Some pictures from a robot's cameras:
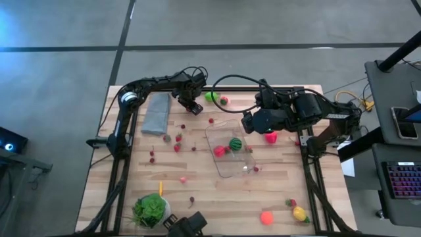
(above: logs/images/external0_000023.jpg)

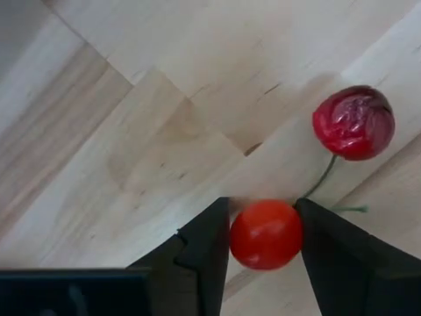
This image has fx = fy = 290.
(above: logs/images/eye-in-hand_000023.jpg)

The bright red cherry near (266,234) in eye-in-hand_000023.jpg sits 3.6 in from the camera.
